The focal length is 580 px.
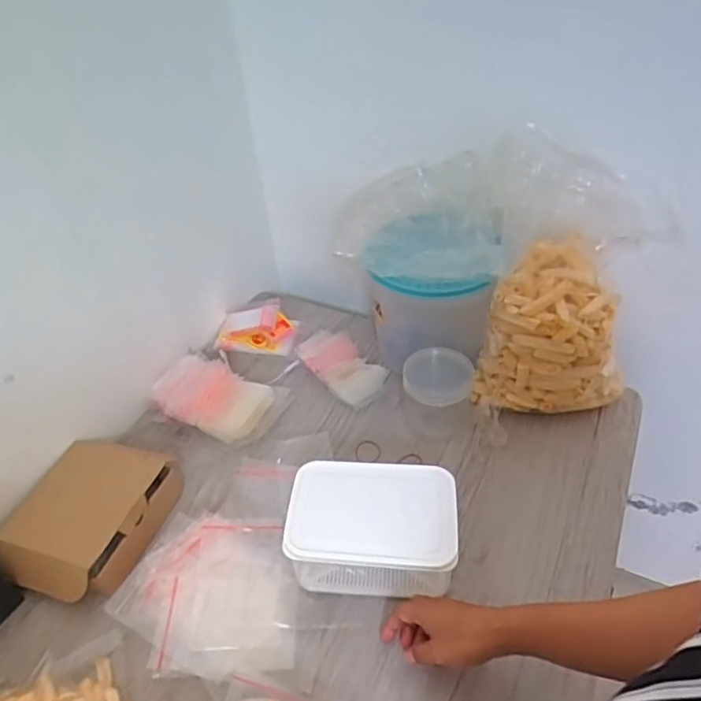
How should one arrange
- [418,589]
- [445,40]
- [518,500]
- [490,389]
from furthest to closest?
[490,389] > [518,500] > [418,589] > [445,40]

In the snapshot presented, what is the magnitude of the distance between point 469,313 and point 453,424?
6.58 inches

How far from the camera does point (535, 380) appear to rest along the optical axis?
0.798m

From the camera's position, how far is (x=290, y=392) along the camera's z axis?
88.8 centimetres

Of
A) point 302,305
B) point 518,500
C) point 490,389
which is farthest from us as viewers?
point 302,305

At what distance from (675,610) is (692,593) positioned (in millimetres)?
20

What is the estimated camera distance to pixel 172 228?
3.624 ft

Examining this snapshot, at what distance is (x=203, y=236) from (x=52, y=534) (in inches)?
24.20

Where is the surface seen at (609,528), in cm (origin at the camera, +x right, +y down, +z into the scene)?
(32.0, 22.0, 72.0)

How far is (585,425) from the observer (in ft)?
2.735

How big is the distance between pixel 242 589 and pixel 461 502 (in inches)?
11.64

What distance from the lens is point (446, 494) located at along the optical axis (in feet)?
2.172

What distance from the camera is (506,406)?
85.3cm

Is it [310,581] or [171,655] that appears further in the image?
[310,581]

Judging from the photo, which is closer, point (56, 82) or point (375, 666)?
point (375, 666)

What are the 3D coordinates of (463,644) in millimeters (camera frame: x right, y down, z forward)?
(105, 274, 542)

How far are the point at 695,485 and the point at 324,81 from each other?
38.04 inches

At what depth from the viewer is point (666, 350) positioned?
3.103 feet

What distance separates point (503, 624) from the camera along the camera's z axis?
0.536 meters

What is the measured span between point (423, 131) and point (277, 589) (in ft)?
2.092

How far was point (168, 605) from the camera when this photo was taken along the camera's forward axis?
655 millimetres

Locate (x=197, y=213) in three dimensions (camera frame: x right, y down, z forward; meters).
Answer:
(-0.287, -0.257, 1.089)

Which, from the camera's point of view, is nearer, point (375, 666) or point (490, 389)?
point (375, 666)
